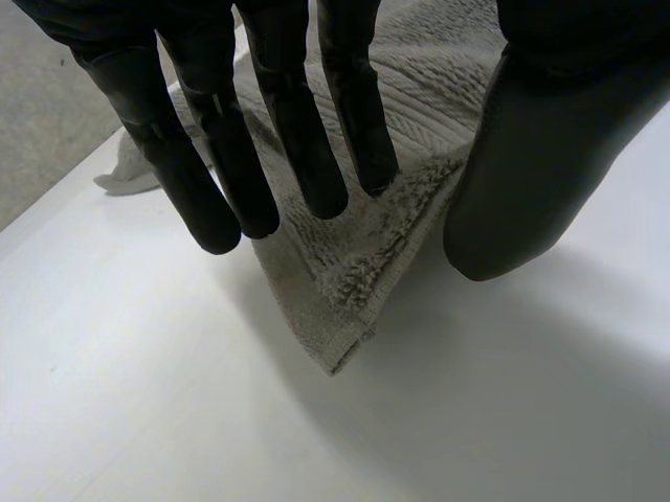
By my estimate, pixel (103, 112) is 57 cm from the camera.
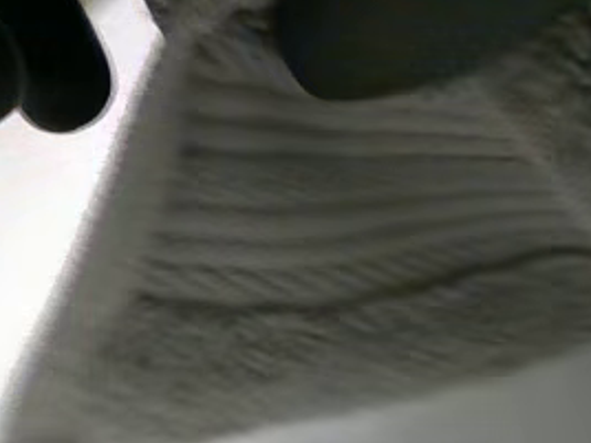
By my estimate, pixel (38, 186) is 47 cm from the camera.
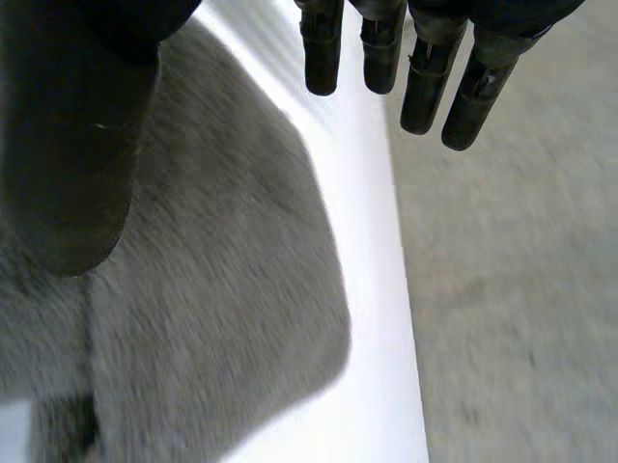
By my estimate, pixel (466, 369) is 59 cm from the camera.
